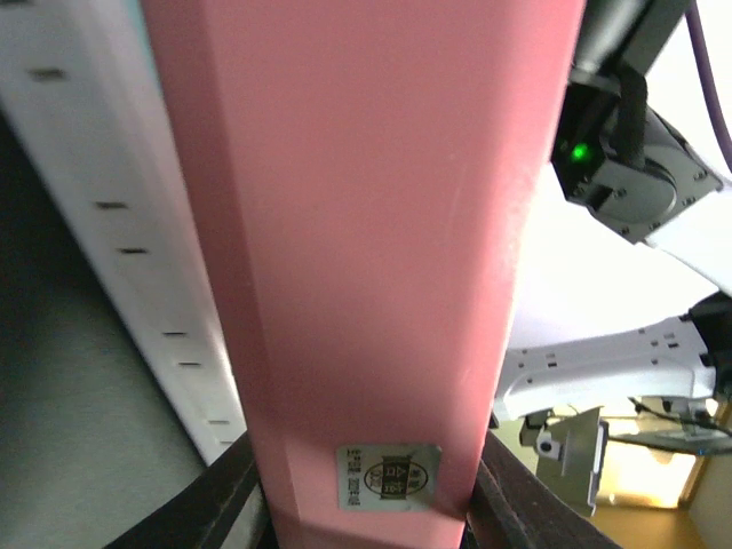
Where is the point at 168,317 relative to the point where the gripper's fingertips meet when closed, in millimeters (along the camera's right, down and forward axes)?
(-57, -22, 32)

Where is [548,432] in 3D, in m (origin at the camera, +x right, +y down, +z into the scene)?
(0.407, 0.347, 0.999)

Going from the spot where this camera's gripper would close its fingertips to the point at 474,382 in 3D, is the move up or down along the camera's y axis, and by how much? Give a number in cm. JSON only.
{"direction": "up", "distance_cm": 1.9}

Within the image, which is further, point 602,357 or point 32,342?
point 602,357

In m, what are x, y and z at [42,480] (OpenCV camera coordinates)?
(-0.075, 0.047, 0.102)

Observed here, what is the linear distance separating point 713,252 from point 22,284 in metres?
0.362

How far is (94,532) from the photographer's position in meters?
0.117

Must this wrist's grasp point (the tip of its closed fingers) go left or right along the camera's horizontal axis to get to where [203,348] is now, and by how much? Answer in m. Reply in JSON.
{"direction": "left", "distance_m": 0.050}

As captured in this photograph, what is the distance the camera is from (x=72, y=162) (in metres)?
0.100

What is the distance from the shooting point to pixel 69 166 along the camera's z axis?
0.100 meters

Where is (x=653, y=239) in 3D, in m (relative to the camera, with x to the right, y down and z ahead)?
(0.185, -0.025, 0.287)

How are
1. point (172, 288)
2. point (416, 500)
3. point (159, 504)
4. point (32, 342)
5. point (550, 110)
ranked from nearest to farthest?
point (550, 110)
point (416, 500)
point (32, 342)
point (172, 288)
point (159, 504)

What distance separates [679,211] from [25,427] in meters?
0.326

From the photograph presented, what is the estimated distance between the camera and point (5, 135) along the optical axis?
0.094m

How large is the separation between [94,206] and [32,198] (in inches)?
0.48

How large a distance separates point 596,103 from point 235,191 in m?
0.251

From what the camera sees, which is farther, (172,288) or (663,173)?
(663,173)

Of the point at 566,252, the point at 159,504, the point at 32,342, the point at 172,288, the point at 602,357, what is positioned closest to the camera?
the point at 32,342

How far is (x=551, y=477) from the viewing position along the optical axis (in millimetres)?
993

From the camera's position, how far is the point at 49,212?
10.5cm

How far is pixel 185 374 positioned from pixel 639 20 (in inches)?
9.83

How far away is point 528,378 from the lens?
44.2cm

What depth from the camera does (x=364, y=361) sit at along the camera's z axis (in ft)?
0.190

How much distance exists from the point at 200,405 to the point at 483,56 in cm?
14.4

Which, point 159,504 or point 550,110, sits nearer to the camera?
point 550,110

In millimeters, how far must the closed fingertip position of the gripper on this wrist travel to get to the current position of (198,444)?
98

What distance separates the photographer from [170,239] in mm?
113
